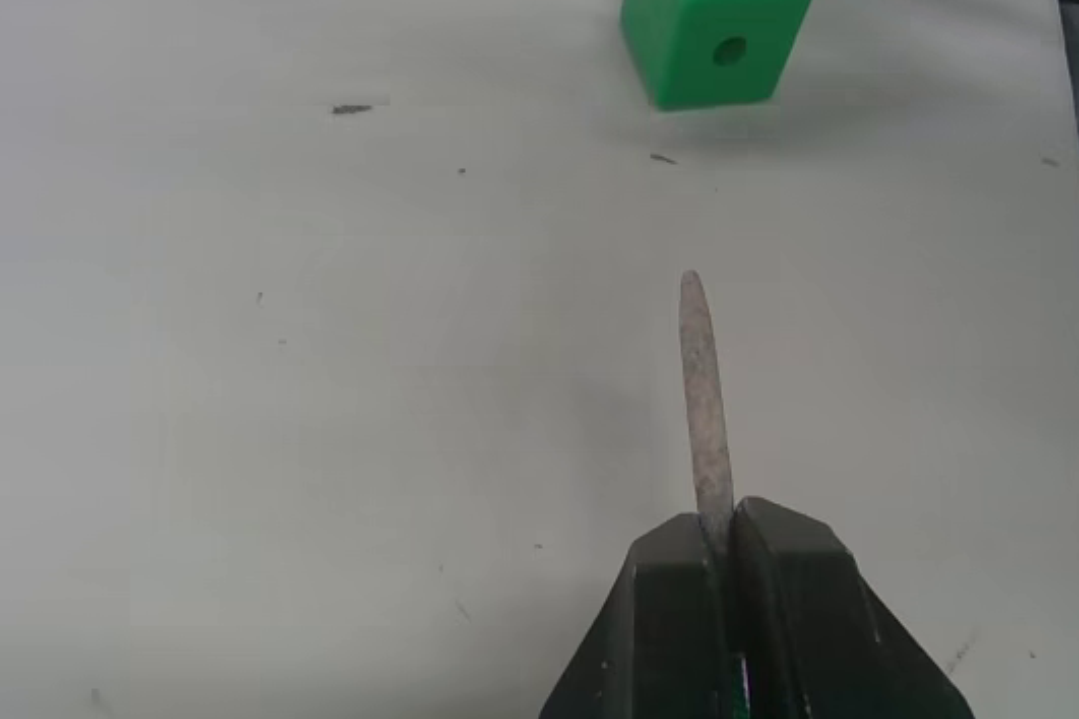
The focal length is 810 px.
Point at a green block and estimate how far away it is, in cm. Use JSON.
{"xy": [716, 35], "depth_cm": 15.5}
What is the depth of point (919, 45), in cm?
19.5
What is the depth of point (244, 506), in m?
0.117
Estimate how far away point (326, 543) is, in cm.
11.7
